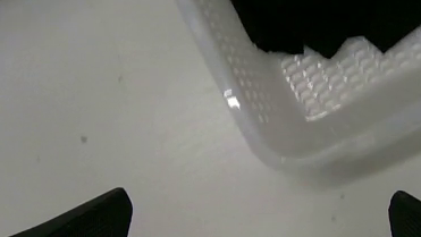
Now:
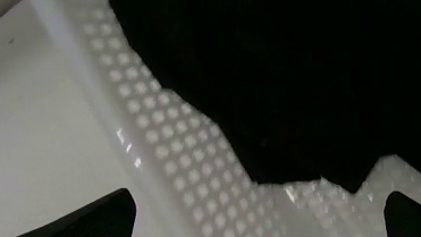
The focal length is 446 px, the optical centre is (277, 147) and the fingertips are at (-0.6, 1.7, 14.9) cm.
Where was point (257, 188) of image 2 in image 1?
[256, 48]
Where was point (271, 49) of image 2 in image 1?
out of view
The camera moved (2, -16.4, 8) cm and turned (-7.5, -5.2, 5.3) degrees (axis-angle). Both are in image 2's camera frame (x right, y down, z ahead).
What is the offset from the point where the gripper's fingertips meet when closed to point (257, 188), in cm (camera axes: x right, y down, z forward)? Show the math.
Same point in image 1: (256, 48)
Lens distortion: small
Without the rotation = (256, 48) rotated by (7.5, 5.2, -5.3) degrees = (284, -15)
Disparity in y = -15 - 188 = -203 px
Pixels from centre = -15 - 147 = -162 px
Depth = (focal length * move down - pixels from centre * move ahead) / disparity = (446 * (-16.4) - (-162) * 8) / (-203) = (-7314.4 - (-1296)) / (-203) = -6018.4 / (-203) = 29.6 cm
Right of the camera = (x - centre x) * depth / focal length = (257 - 277) * 29.6 / 446 = -1.3 cm
Down from the camera = (y - centre y) * depth / focal length = (188 - 147) * 29.6 / 446 = 2.7 cm
From the fingertips = (right, down, depth) - fingertips = (-1.3, 2.7, 29.6) - (-0.6, 1.7, 14.9) = (-0.7, 1.0, 14.7) cm
If I closed now, would that point be between the fingertips? no
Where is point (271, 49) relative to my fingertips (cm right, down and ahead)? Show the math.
Same point in image 1: out of view, so can't triangulate
Depth by eye: about 27.9 cm
Right of the camera = (x - centre x) * depth / focal length = (271 - 277) * 27.9 / 446 = -0.4 cm
Down from the camera = (y - centre y) * depth / focal length = (49 - 147) * 27.9 / 446 = -6.1 cm
From the fingertips = (right, down, depth) - fingertips = (-0.4, -6.1, 27.9) - (-0.6, 1.7, 14.9) = (0.2, -7.8, 13.0) cm
If I closed now, would that point be between the fingertips? no
